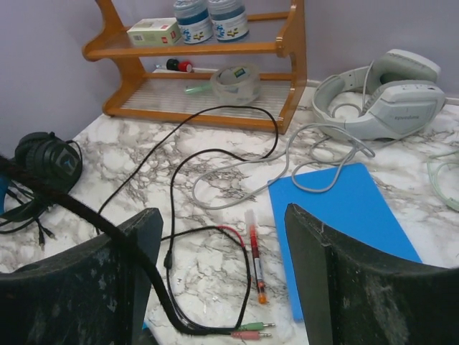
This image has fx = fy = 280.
Which half, top or bottom, does the white-and-black headphones occupy after the frame is given a three-quarter turn anticlockwise?
Bottom
When listing objects in order starting from the image's right edge, does the white-and-black headphones come after or before the gripper?
Before
If I slice the image with a vertical cut through the gripper, which piece, right or left, would not contain the blue folder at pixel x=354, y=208?
Left
To crop the blue folder out of the photo while keeping the white-and-black headphones, which edge should you trim from: top or bottom?
Bottom
If y counts upward from the bottom of the image, does max(y of the white-and-black headphones, y of the blue folder) equal the y of the white-and-black headphones?
Yes
